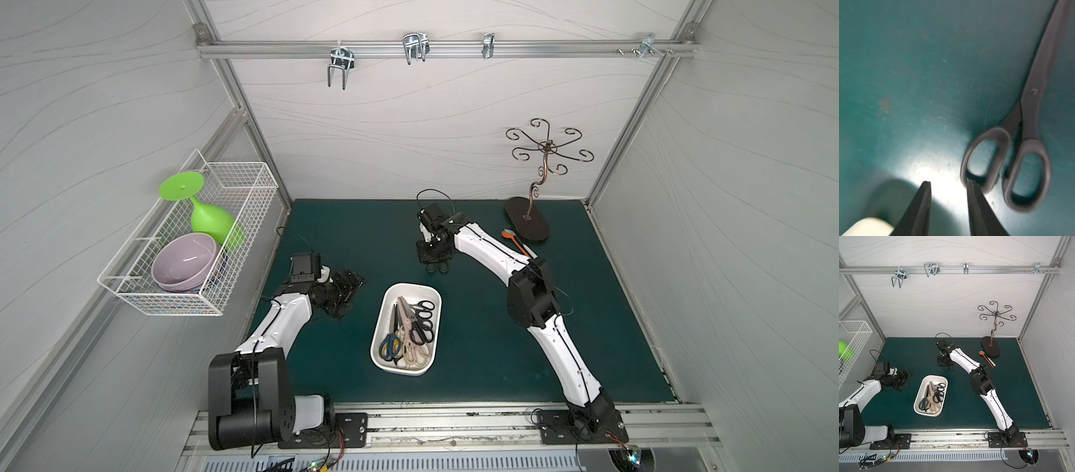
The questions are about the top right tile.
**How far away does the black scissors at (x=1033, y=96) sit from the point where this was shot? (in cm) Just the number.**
11.3

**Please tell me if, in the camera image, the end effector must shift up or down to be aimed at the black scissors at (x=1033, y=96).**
up

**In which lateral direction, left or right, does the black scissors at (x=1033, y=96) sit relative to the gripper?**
right

